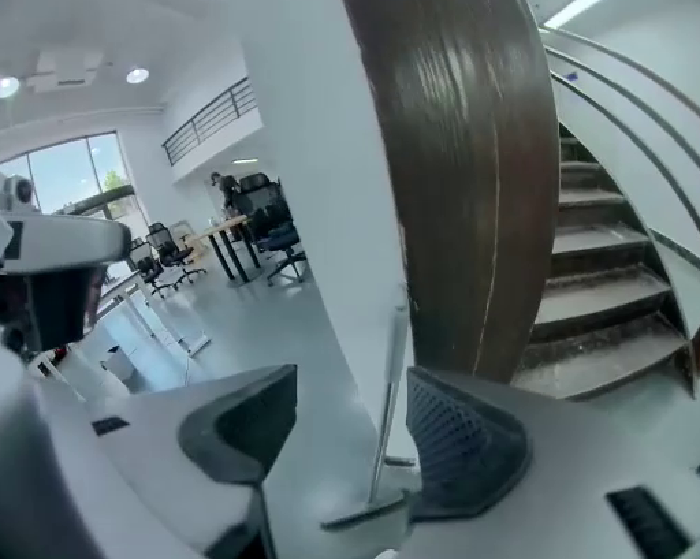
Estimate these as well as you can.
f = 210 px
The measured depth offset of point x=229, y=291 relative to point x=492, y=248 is 2.080 metres.
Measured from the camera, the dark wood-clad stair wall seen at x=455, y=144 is 0.120 metres away.
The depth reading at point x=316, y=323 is 1.437 metres.
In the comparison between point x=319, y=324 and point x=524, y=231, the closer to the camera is point x=524, y=231.
